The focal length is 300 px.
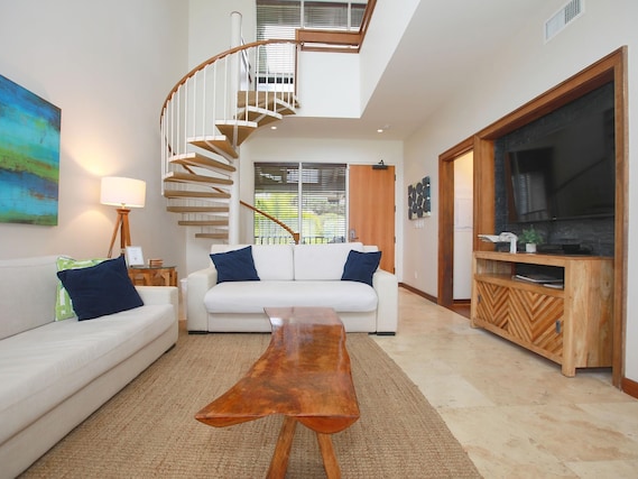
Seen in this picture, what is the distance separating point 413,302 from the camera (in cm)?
438

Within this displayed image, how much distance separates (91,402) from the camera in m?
1.41

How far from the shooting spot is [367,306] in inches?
106

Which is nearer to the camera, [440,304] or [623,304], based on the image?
[623,304]

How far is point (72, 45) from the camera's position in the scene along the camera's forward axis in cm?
251

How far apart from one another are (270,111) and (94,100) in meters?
1.95

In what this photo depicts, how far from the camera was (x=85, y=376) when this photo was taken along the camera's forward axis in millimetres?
1321

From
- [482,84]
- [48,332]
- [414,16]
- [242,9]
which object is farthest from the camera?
[242,9]

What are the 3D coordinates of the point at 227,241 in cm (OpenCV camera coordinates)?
(-148, 4, 488)

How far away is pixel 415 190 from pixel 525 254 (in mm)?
2754

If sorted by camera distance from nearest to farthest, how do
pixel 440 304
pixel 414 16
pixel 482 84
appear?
pixel 414 16 < pixel 482 84 < pixel 440 304

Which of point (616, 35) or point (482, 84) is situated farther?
point (482, 84)

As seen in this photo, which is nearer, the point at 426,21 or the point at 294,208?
the point at 426,21

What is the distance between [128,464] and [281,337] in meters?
0.76

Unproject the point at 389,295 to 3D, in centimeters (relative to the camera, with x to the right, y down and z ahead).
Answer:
(65, 51, 280)

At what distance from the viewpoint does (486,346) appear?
2.60 m

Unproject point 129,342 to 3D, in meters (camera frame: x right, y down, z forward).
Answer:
(-1.03, 0.56, 1.63)

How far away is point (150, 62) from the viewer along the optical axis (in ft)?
12.7

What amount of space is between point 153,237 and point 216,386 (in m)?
2.80

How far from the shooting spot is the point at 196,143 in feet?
12.2

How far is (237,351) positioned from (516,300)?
89.4 inches

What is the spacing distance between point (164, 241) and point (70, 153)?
73.0 inches

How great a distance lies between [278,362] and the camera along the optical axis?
3.92 ft
